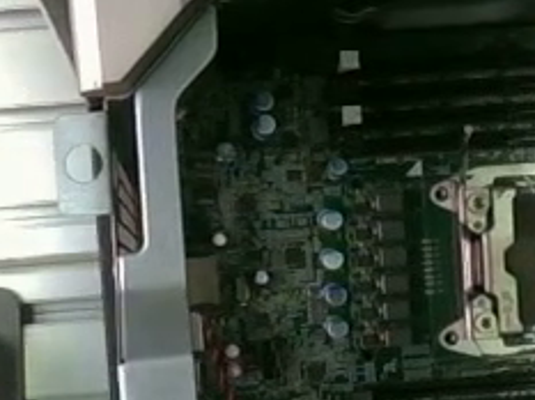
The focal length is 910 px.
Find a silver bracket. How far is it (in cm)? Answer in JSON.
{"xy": [81, 136], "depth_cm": 21.6}
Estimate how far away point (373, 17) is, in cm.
32.9
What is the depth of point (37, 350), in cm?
37.0
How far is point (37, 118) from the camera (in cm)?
36.7
